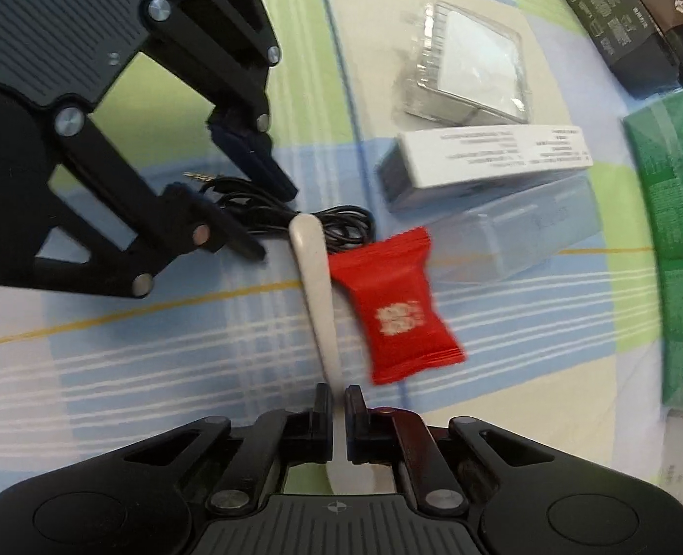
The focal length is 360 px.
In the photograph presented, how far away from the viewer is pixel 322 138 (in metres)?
0.170

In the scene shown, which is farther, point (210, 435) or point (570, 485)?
point (210, 435)

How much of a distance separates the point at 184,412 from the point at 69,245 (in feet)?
0.318

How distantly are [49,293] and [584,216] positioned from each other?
25.0cm

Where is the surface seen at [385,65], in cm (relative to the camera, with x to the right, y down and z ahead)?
(2.5, -12.0, 18.1)

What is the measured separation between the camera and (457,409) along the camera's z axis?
17.1cm

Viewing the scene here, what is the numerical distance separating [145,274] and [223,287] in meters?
0.053

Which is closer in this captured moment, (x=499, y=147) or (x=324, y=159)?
(x=499, y=147)

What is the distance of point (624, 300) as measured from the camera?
0.678 feet

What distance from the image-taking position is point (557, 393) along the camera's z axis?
18.6cm

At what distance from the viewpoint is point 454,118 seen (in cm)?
18.2

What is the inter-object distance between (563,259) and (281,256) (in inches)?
6.53

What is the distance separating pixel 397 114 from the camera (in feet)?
0.588

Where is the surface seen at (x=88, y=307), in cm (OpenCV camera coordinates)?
(-11.5, 1.1, 13.8)

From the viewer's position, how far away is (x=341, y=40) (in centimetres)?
17.8

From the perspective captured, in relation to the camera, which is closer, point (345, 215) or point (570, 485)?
point (570, 485)

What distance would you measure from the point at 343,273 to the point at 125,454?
111 mm

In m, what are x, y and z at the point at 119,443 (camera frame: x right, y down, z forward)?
(-0.103, 0.075, 0.134)

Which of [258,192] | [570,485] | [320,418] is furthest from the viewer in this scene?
[258,192]

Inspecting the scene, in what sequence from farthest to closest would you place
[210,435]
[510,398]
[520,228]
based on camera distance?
[510,398]
[520,228]
[210,435]

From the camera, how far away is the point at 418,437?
0.081 m

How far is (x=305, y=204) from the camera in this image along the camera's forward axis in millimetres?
165

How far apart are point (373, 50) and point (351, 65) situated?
0.063ft
